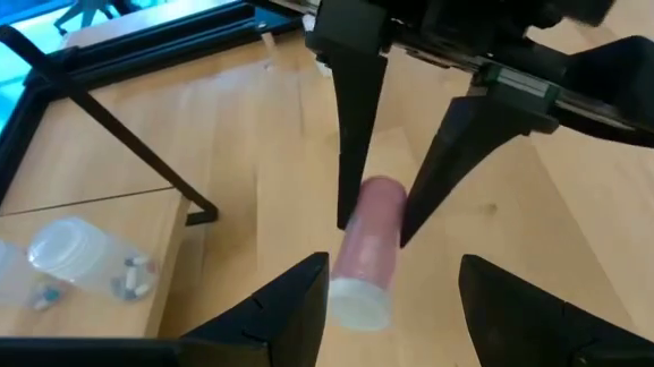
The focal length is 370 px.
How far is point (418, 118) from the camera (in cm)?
33.2
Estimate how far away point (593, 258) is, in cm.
23.8
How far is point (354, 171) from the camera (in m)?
0.152
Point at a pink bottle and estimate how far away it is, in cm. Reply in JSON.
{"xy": [361, 309], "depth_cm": 12.6}
